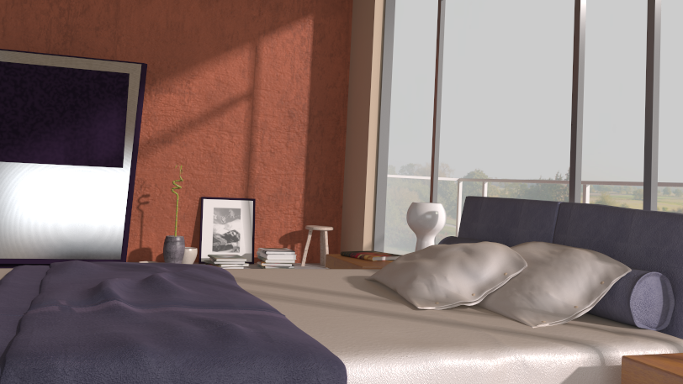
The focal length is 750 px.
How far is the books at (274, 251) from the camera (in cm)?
613.4
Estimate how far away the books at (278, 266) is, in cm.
611.9
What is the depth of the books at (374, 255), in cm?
435.9
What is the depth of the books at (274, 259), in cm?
612.4
